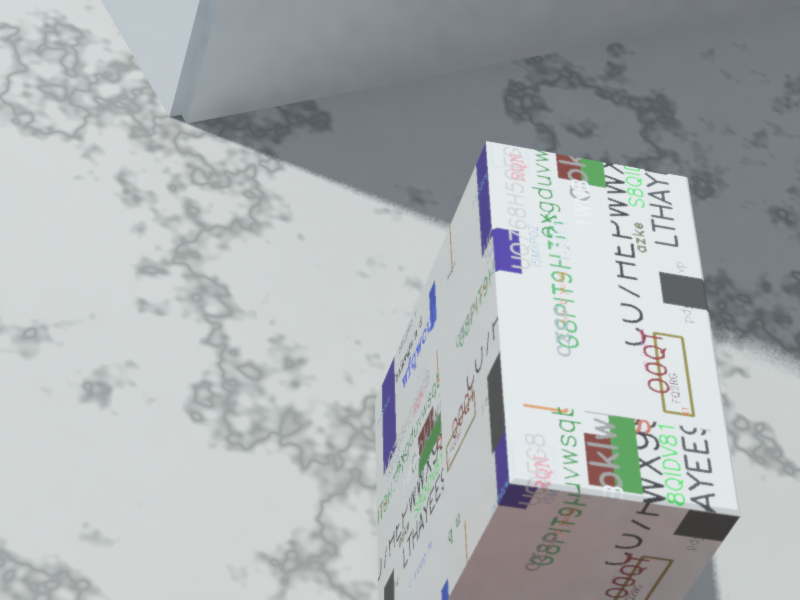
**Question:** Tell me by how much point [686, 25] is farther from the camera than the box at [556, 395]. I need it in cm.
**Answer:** It's 24.7 cm farther away.

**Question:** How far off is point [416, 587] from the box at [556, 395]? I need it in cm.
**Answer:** It's about 6.6 cm.

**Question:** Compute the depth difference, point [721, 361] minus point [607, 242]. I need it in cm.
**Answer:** The gap is 12.4 cm.

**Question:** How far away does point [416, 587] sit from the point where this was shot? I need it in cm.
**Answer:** About 44.5 cm.

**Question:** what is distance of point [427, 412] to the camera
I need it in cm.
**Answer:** Looks like 46.1 cm.

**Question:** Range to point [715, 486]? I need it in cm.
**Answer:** About 40.0 cm from the camera.

